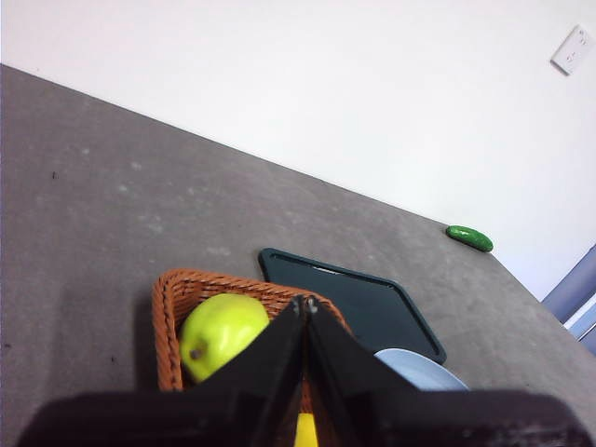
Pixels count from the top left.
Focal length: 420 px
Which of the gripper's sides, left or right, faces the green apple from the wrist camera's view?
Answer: left
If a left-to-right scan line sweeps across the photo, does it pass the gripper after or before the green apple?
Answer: after
